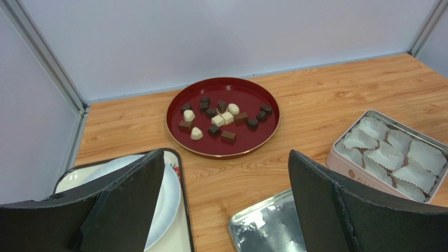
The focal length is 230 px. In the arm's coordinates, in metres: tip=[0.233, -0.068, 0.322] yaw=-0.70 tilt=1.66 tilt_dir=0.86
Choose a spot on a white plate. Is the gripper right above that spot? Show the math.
White plate: at (168, 200)
Going straight down, the gripper lands: below the image
Offset right in the image ≈ -0.119 m
Offset up in the image ≈ 0.110 m
Image right, in the arm's axes = (cos(yaw), sin(yaw)) = (cos(-0.70), sin(-0.70)) = (0.765, -0.644)
Image up, in the arm's axes = (-sin(yaw), cos(yaw)) = (0.644, 0.765)
Move = offset right × image right + offset up × image up = -0.119 × (0.765, -0.644) + 0.110 × (0.644, 0.765) = (-0.020, 0.161) m
Goal = tip + move = (0.233, -0.068) + (-0.020, 0.161) = (0.213, 0.093) m
Length of the move = √((-0.020)² + 0.161²) = 0.162 m
Lined up (within 0.02 m)? 0.162 ≥ 0.02, so no
